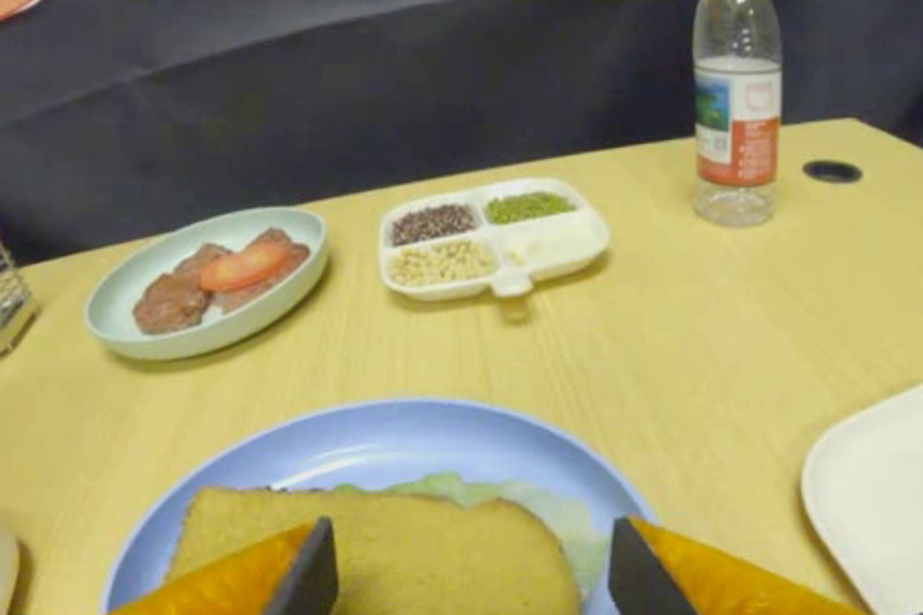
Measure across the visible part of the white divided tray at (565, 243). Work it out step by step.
True span ≈ 16.7 cm
Opposite edges: (379, 262), (605, 224)
Span in pixels = √((605 - 379)² + (262 - 224)²) = 229 px
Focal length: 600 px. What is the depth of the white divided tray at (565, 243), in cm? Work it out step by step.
Depth = focal length · true span / span in pixels = 600 · 16.7 / 229 = 43.8 cm
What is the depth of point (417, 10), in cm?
63.6
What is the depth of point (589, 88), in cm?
71.4
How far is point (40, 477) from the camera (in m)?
0.258
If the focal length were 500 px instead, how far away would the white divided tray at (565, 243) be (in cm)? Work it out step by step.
Depth = focal length · true span / span in pixels = 500 · 16.7 / 229 = 36.5 cm
